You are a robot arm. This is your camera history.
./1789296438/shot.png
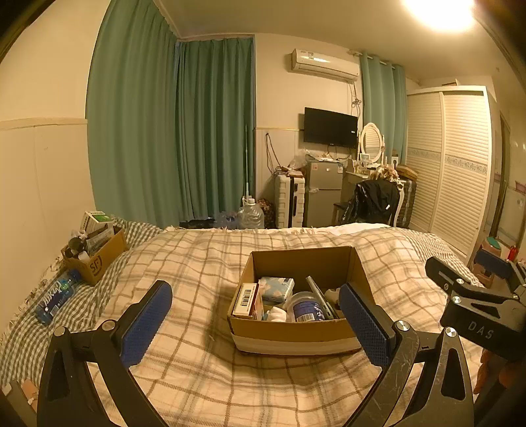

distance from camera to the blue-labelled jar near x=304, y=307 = 0.318 m.
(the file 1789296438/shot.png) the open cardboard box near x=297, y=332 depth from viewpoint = 0.246 m.
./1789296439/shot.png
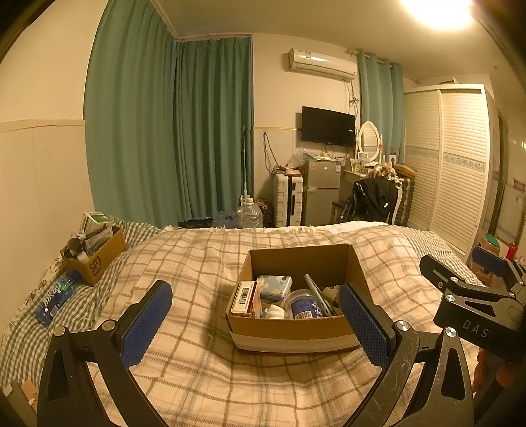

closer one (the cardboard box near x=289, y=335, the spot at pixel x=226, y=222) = The cardboard box near x=289, y=335.
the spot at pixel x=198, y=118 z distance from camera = 2.097 m.
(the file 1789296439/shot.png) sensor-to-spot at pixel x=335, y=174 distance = 2.057 m.
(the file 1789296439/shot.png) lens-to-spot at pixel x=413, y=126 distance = 1.968 m.
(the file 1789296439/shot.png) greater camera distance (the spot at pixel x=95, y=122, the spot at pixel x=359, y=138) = The spot at pixel x=359, y=138.
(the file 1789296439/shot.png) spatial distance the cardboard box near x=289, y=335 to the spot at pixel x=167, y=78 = 2.488 m.
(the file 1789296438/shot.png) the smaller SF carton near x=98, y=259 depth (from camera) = 0.455 m.
